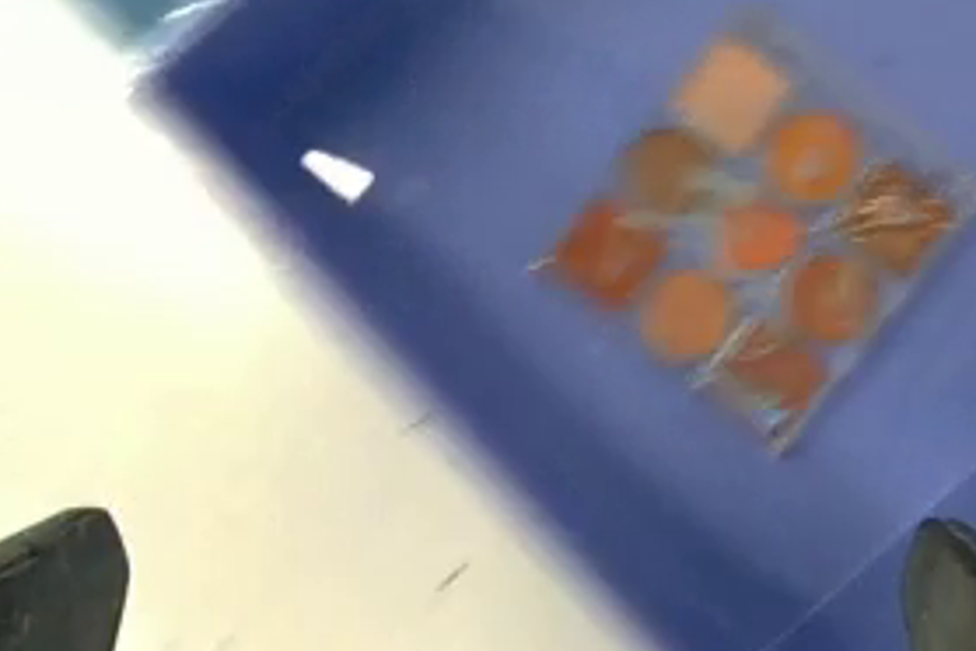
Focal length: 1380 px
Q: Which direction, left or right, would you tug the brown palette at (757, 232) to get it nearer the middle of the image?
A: left
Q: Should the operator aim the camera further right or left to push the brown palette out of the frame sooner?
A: left
